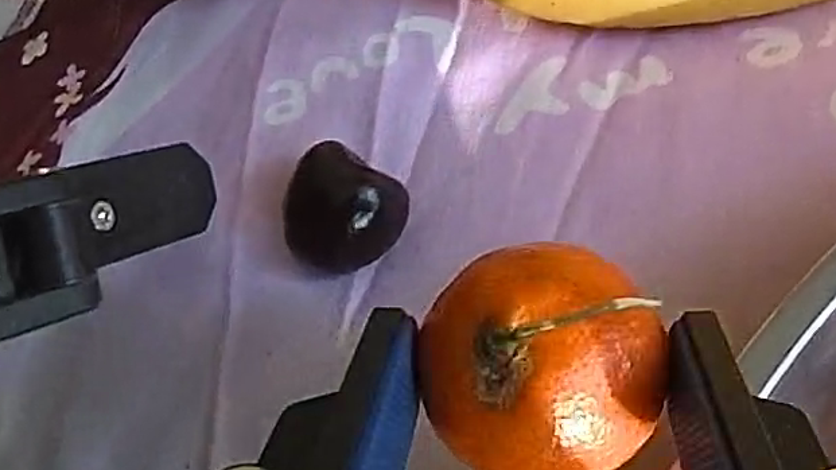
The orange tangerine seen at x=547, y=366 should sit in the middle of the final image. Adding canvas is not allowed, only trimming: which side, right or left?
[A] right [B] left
B
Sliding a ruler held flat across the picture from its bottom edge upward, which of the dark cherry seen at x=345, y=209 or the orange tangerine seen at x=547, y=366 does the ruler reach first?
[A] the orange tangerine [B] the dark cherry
A
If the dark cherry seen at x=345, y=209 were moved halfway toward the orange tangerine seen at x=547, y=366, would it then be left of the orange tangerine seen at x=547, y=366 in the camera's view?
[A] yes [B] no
A
